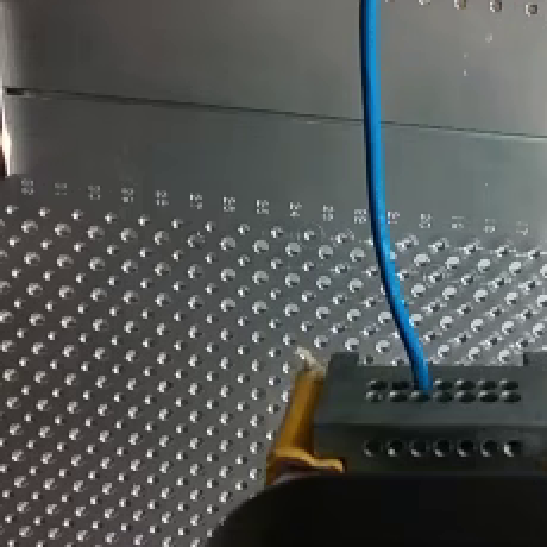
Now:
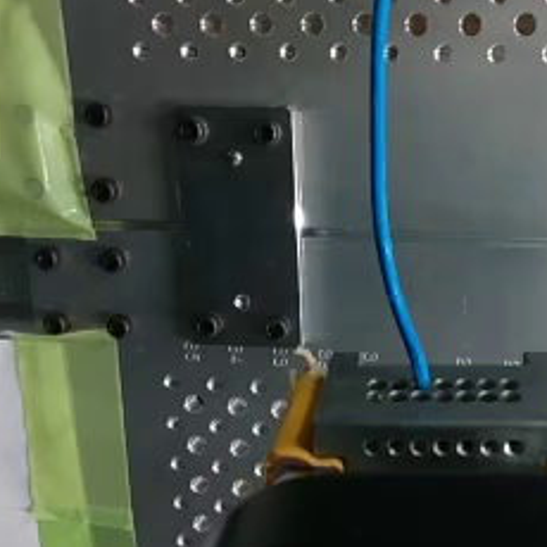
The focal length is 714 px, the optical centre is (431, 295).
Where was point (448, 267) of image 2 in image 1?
[112, 120]
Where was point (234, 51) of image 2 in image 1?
out of view
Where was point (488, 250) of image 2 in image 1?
[140, 110]
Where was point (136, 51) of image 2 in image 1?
out of view
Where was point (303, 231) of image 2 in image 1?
[5, 91]
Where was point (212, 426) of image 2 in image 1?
out of view
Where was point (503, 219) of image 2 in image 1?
[148, 88]
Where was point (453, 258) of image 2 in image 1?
[115, 114]
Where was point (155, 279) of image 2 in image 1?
out of view
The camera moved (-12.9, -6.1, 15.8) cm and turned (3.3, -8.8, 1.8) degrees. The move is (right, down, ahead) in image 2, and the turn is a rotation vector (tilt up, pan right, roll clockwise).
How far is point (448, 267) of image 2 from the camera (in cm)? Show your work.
Match in image 1: (112, 120)
Lens distortion: small
Without the rotation = (112, 120) rotated by (-3.3, 8.8, -1.8) degrees = (235, 179)
Shift in x = 235 − 448 = -213 px
Pixels from centre = 235 − 431 = -196 px
Depth = (focal length × move right − pixels from centre × move ahead) ÷ shift = (714 × (-12.9) − (-196) × 15.8) ÷ (-213) = (-9210.6 − (-3096.8)) ÷ (-213) = -6113.8 ÷ (-213) = 28.7 cm
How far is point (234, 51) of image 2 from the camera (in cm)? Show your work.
Match in image 1: out of view, so can't triangulate
Depth by eye ≈ 28.0 cm
